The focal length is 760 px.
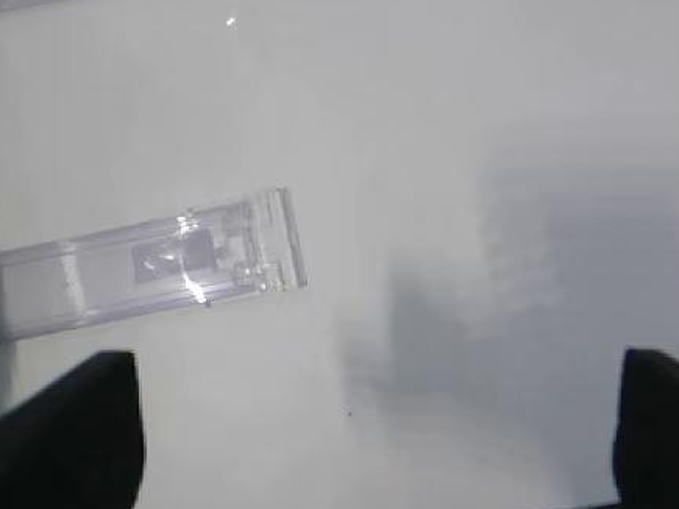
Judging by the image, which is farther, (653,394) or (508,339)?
(508,339)

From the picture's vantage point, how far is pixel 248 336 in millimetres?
290

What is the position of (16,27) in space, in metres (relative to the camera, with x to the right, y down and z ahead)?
(-0.125, -0.088, 0.304)

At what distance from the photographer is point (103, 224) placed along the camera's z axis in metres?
0.297

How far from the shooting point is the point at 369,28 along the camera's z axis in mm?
295

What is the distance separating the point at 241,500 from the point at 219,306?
72 mm

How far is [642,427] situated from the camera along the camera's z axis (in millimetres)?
109

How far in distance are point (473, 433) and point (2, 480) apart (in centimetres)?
22.1

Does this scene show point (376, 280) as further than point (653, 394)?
Yes

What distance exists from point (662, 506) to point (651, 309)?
0.194m

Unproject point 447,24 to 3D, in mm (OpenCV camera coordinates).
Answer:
(42, -90, 294)

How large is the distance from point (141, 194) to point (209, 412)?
0.285 ft

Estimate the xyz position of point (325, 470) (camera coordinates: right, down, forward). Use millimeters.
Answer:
(-5, 80, 285)

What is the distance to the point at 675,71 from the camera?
288 mm

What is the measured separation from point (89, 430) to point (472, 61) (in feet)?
0.750

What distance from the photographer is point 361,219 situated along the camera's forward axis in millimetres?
291

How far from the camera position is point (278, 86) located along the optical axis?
0.296 m

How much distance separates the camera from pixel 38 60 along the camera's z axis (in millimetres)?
302

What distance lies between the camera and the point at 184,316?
292mm

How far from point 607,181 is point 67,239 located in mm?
207
